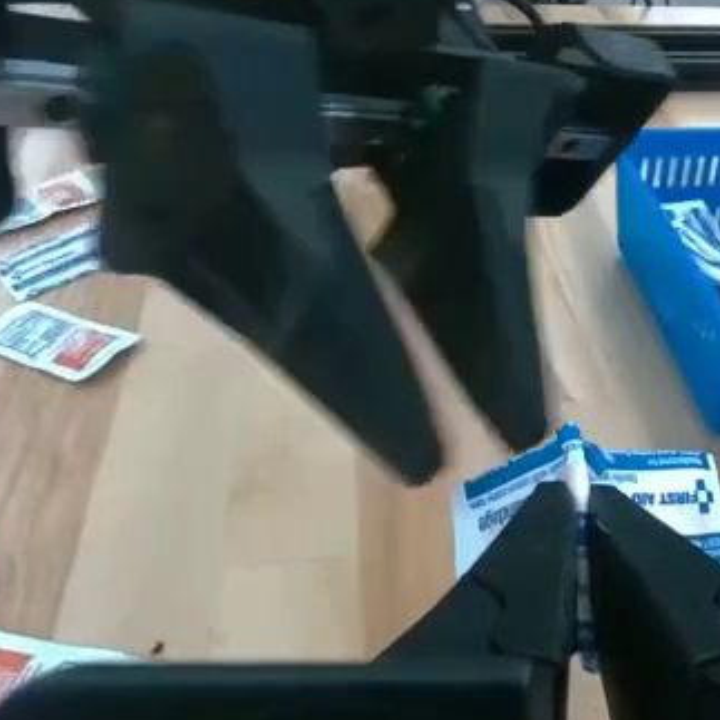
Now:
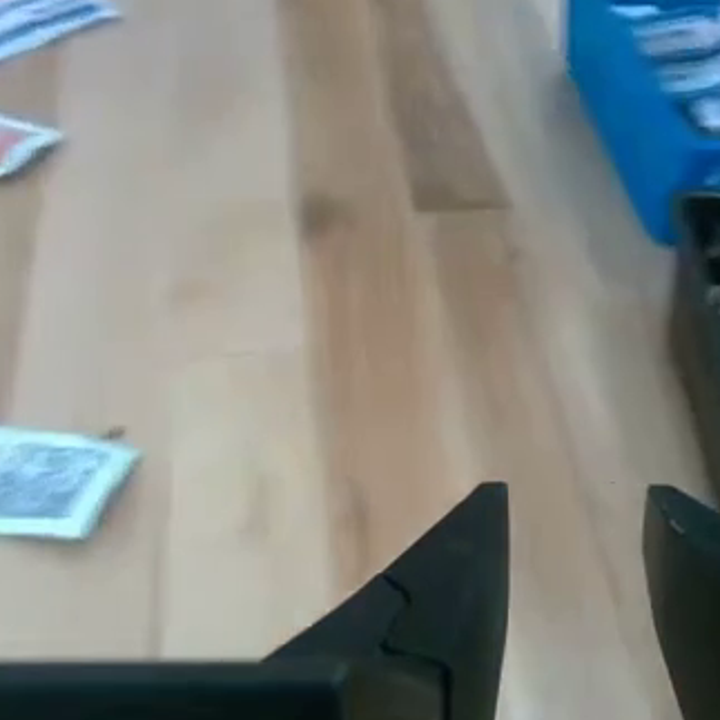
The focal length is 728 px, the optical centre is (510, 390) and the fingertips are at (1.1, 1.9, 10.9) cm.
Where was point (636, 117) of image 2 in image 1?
[689, 310]
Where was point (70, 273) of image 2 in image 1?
[134, 475]
